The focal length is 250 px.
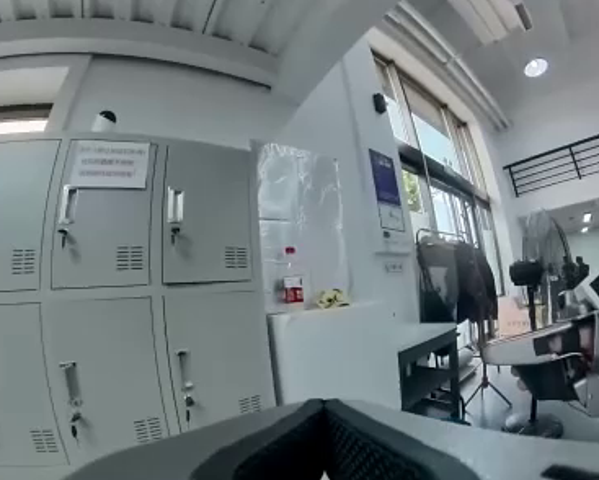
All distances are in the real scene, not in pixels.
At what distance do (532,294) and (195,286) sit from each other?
72.54 inches

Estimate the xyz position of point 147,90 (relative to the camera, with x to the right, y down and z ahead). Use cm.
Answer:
(-83.4, -84.4, 119.1)

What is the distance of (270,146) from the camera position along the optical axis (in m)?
1.009

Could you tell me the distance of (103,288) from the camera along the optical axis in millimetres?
538

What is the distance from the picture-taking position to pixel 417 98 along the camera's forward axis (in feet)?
12.186

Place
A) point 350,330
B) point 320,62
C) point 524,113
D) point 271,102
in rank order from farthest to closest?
point 524,113 > point 271,102 > point 320,62 > point 350,330

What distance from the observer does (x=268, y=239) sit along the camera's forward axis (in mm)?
896

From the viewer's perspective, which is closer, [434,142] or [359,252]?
[359,252]

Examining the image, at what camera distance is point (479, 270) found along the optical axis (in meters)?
1.706

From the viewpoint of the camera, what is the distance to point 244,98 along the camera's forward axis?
4.876 feet

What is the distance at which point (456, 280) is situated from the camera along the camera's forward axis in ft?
5.731

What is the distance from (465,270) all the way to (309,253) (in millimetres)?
1517

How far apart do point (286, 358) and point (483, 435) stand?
2.333 feet

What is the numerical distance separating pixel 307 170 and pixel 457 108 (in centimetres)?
537.2

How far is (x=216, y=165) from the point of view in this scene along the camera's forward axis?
30.85 inches

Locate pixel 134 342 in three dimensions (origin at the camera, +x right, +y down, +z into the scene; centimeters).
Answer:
(-42.7, 24.5, 53.7)

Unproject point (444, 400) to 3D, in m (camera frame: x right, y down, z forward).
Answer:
(1.065, 1.155, 1.384)

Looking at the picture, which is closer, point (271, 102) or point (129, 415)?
point (129, 415)

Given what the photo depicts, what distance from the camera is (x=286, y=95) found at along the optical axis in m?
1.647

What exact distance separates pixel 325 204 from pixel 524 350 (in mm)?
945

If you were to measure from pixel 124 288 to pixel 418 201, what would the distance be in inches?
114.23

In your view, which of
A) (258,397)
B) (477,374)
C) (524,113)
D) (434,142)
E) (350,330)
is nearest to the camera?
(258,397)
